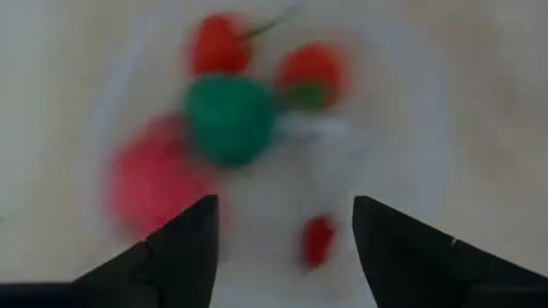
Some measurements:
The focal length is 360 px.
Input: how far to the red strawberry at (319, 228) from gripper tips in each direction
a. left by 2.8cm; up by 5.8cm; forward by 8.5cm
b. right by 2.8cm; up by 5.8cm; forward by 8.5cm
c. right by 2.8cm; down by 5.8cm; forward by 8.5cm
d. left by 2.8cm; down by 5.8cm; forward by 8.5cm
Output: c
